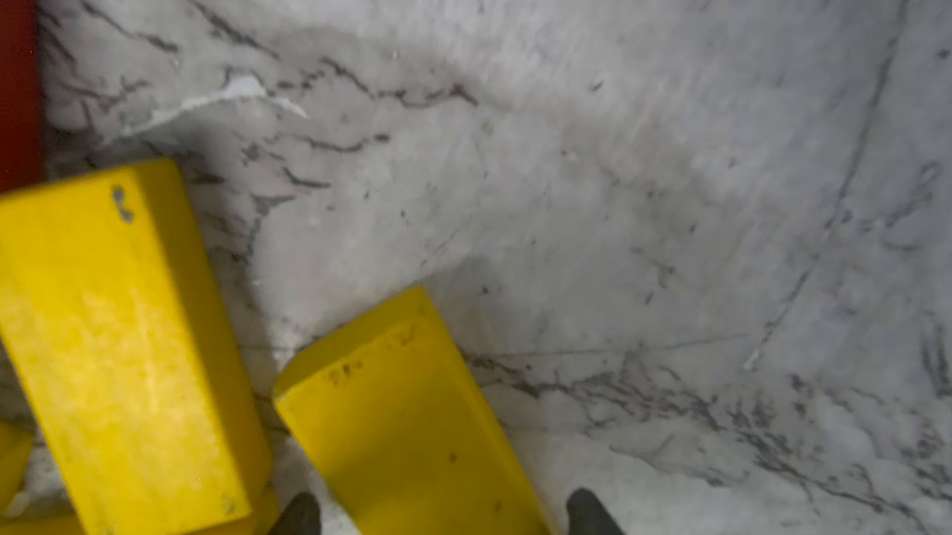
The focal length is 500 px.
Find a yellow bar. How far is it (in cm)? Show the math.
Position in the image: (87, 251)
Endpoints: (62, 182), (178, 534)
Apparent size = √((178 - 62)² + (534 - 182)²) = 371 px
Real size ≈ 5.9 cm
Depth = focal length × real size / apparent size = 500 × 5.9 / 371 = 8.0 cm
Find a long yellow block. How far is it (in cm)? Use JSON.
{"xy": [382, 407], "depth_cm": 8.8}
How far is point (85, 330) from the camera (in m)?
0.080
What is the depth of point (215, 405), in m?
0.084
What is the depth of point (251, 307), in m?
0.096
